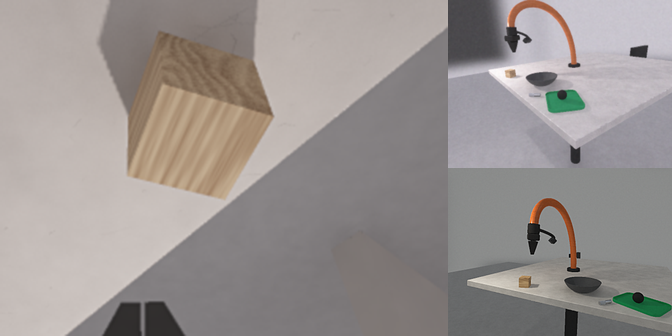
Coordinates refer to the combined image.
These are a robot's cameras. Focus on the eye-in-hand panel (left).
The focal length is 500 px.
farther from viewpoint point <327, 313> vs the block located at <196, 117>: Point <327, 313>
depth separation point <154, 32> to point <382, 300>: 1270 mm
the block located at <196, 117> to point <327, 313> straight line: 1910 mm
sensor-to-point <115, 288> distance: 319 mm
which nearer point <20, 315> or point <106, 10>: Point <106, 10>
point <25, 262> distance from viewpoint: 293 mm
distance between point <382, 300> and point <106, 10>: 1443 mm
